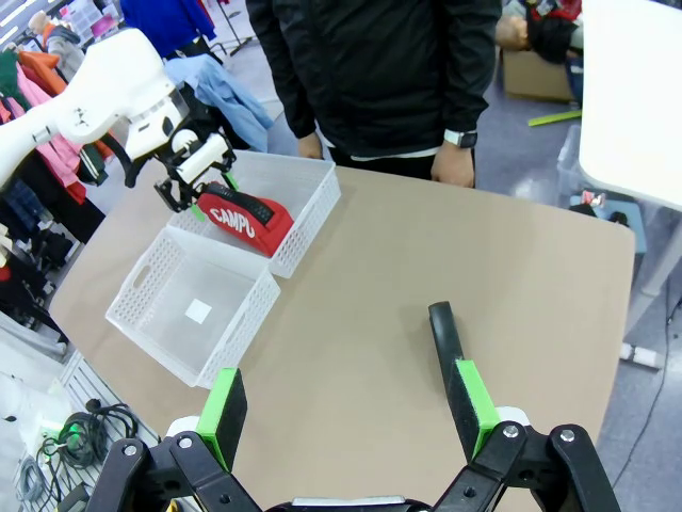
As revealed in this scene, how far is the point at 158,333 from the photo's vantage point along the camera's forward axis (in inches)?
26.08

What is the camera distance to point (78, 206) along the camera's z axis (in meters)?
1.678

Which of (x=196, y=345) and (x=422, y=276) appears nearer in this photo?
(x=422, y=276)

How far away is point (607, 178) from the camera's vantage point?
54.7 cm

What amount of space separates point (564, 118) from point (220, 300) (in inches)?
80.66

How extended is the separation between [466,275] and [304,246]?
0.269 metres

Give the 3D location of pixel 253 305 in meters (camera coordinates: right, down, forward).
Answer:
(-0.132, 0.062, 0.564)

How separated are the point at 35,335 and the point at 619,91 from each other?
9.489 ft

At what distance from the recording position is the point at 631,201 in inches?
40.35

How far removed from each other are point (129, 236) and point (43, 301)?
8.085 feet

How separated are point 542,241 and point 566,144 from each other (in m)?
1.451

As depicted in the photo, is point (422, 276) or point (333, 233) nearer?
point (422, 276)

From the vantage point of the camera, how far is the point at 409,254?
1.930 feet

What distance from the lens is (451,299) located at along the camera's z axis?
527 millimetres

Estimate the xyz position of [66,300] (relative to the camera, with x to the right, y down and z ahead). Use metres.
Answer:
(-0.716, 0.094, 0.826)

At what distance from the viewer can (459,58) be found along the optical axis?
0.568m

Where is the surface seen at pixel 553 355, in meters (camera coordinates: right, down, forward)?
(0.273, 0.118, 0.437)

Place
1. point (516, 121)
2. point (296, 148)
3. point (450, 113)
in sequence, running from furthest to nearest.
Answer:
point (296, 148)
point (516, 121)
point (450, 113)

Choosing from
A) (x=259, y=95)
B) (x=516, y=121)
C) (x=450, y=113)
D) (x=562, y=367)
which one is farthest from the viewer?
(x=259, y=95)

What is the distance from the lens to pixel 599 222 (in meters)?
0.508

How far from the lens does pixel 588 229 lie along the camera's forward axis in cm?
50.8

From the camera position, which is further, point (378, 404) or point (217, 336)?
point (217, 336)

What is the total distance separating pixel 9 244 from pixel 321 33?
1.820 meters
